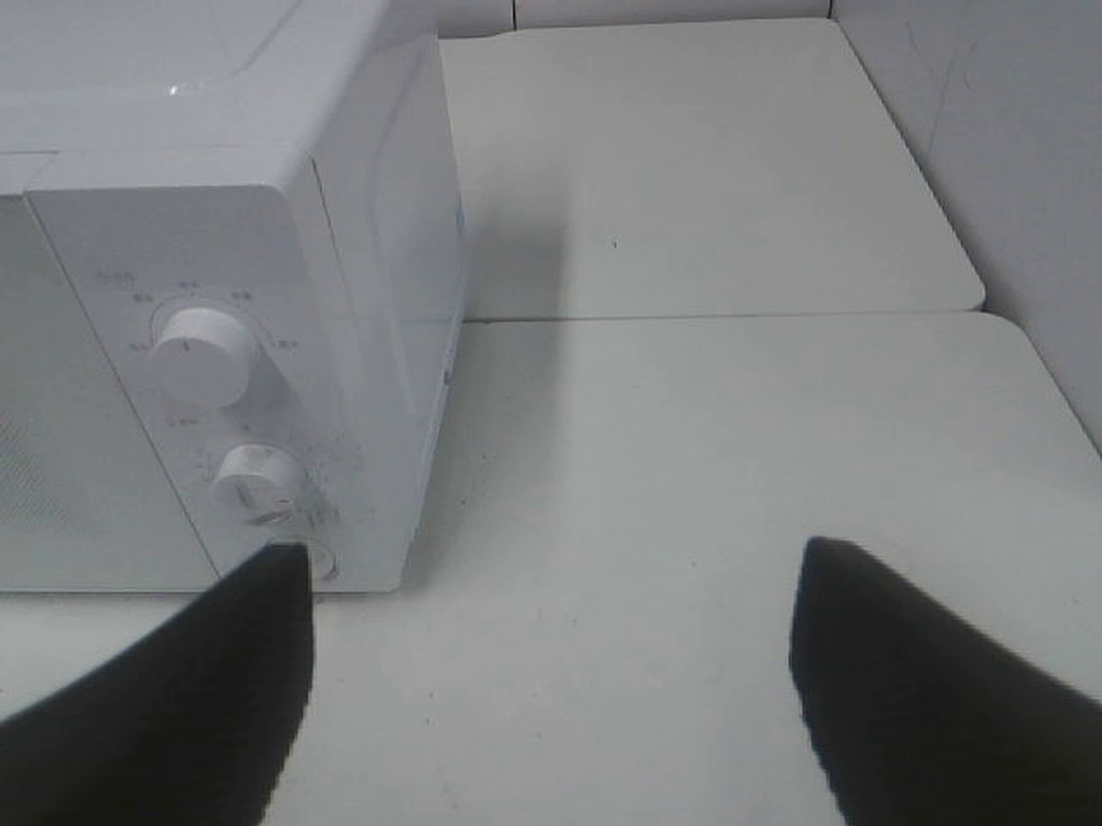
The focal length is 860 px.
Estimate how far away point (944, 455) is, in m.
0.524
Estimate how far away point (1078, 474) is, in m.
0.508
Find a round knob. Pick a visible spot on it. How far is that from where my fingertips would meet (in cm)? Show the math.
Where the fingertips would meet: pixel (552, 602), depth ≈ 12.0 cm
Round knob: pixel (204, 357), depth ≈ 32.4 cm
Forward = object depth − fingertip depth = 32.4 − 12.0 = 20.4 cm
Right of the fingertips ≈ -13.0 cm
Down from the fingertips ≈ -3.9 cm
Total distance = √(forward² + right² + down²) = √(20.4² + (-13.0)² + (-3.9)²) = 24.5 cm
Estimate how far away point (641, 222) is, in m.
0.737
